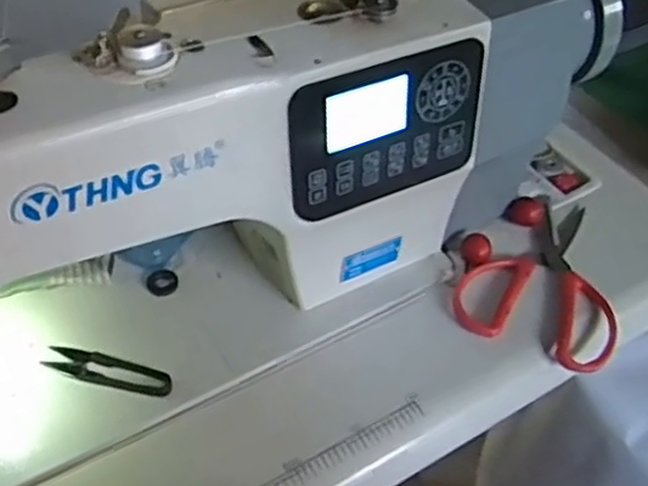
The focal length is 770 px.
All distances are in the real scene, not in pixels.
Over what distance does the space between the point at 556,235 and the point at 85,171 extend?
1.431ft

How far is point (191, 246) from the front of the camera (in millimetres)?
655

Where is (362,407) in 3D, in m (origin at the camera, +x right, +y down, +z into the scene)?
(0.028, 0.120, 0.563)

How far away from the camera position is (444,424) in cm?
55.9

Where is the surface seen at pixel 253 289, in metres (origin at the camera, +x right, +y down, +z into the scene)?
(-0.058, 0.039, 0.637)

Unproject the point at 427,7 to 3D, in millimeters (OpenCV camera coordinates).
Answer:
(71, -161, 526)

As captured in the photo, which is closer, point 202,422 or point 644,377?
point 202,422

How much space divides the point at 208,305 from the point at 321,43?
24.4cm

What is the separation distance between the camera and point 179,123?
1.451ft

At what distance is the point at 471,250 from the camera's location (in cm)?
66.5

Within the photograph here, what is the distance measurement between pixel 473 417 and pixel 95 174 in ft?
1.056

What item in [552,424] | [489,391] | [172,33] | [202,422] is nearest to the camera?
[172,33]

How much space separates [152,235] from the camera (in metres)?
0.472

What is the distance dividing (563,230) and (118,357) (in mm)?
404

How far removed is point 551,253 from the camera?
0.673 m

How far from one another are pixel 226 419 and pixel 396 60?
267 millimetres

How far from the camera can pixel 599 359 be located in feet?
1.960

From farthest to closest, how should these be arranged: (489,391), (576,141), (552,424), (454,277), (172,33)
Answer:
(552,424) > (576,141) > (454,277) > (489,391) > (172,33)

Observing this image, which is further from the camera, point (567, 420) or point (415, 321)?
point (567, 420)

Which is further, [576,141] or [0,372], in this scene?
[576,141]

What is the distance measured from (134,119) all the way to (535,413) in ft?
2.114

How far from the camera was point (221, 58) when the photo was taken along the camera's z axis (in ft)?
1.513

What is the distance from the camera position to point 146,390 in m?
0.556
